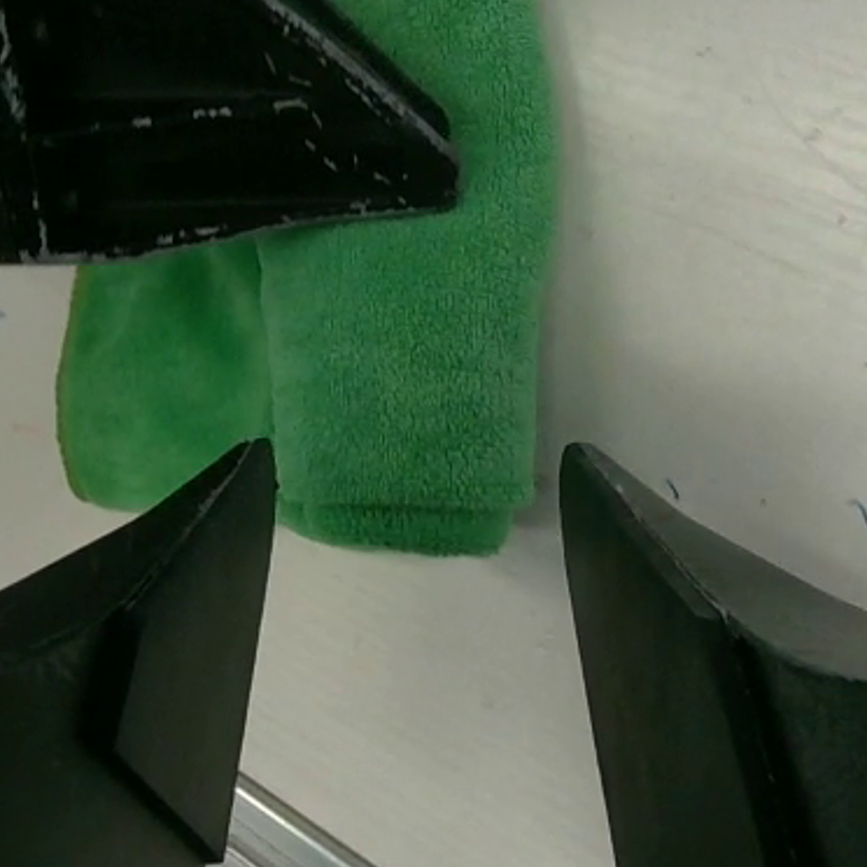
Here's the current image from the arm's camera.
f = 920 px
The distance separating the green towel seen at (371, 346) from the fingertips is 1.7 inches.
